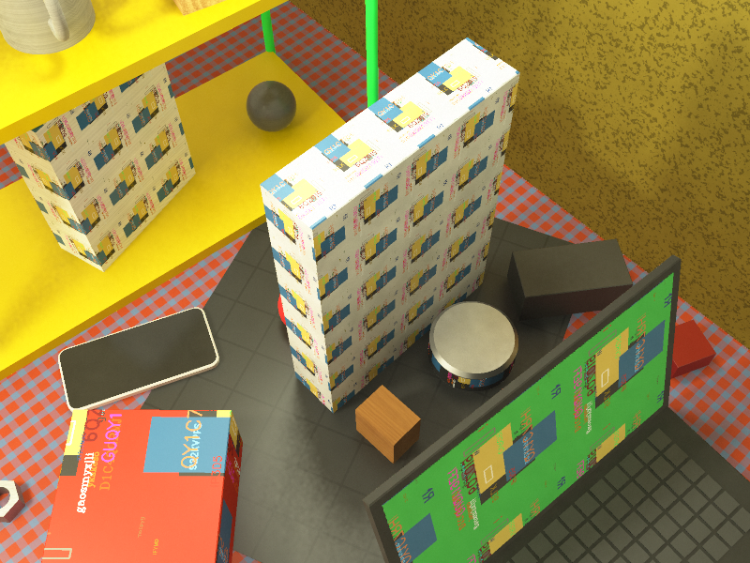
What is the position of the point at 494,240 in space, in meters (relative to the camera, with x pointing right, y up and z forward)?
(0.128, 0.044, 0.927)

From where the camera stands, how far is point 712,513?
2.470ft

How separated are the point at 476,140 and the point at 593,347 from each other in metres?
0.18

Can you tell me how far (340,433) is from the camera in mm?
809

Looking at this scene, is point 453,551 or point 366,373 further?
point 366,373

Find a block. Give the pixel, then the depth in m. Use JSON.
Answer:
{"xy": [387, 423], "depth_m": 0.766}

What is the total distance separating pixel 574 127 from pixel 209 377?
630mm

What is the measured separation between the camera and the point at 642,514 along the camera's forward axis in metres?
0.75

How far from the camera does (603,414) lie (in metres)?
0.73

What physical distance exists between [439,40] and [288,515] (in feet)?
2.62

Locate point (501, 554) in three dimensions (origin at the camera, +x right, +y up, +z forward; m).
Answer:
(0.107, -0.231, 0.737)

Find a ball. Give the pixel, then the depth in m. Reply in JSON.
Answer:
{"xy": [271, 106], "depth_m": 0.950}

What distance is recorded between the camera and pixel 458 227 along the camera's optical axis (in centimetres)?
75.4

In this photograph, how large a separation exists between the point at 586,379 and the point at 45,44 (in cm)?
49.7

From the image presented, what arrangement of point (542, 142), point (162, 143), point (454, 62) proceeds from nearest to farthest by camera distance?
point (454, 62) → point (162, 143) → point (542, 142)

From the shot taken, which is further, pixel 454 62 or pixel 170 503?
pixel 170 503

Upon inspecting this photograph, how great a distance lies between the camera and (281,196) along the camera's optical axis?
0.59 metres

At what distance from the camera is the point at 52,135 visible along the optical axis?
0.73 m

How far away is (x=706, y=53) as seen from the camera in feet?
3.10
